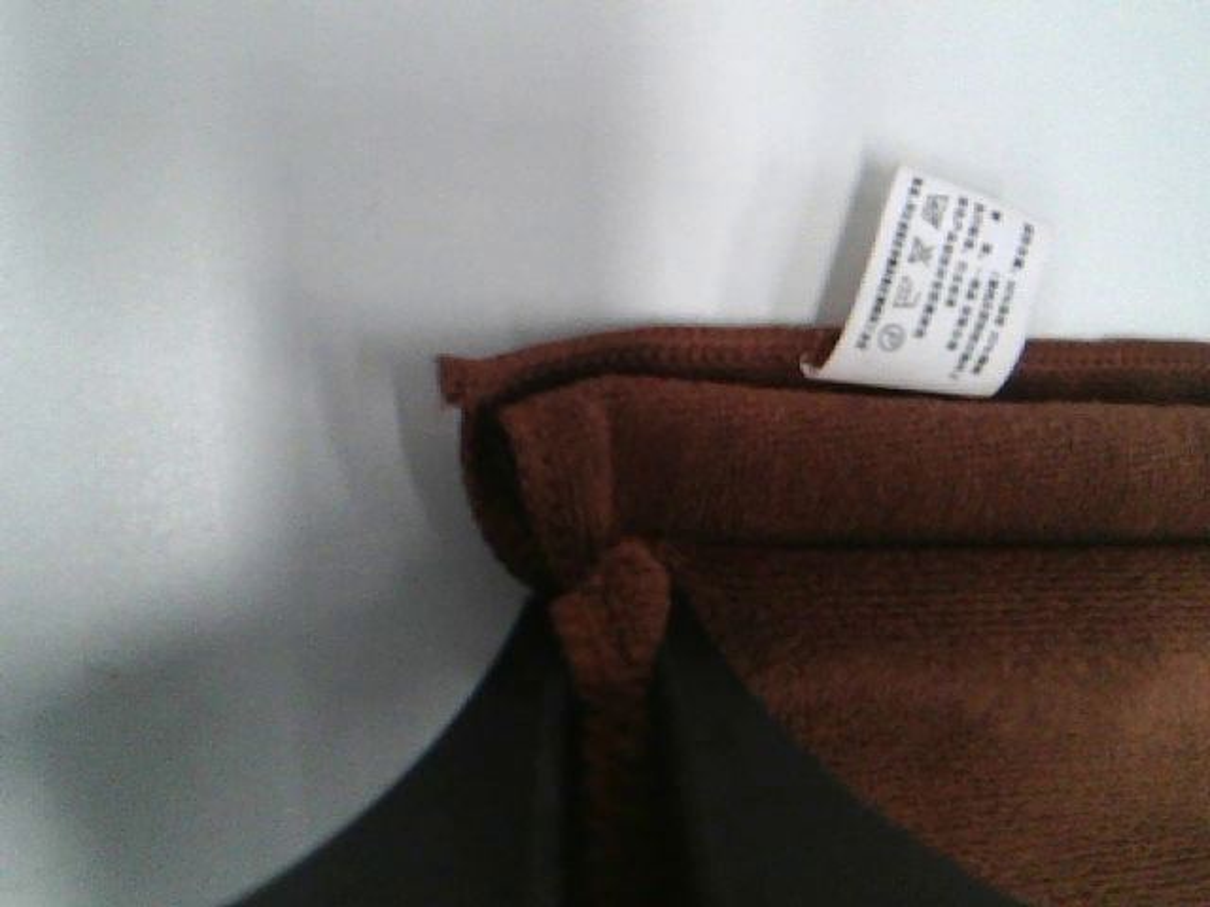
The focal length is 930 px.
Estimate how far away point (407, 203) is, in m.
0.119
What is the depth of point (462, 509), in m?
0.124
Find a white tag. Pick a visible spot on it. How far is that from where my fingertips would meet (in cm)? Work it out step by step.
Where the fingertips would meet: at (601, 657), depth ≈ 12.1 cm
White tag: at (938, 316), depth ≈ 12.6 cm
Forward = object depth - fingertip depth = 12.6 - 12.1 = 0.5 cm
Right of the fingertips ≈ 4.5 cm
Down from the fingertips ≈ -4.5 cm
Distance = sqrt(forward^2 + right^2 + down^2) = sqrt(0.5^2 + 4.5^2 + (-4.5)^2) = 6.4 cm
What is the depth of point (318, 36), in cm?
11.5
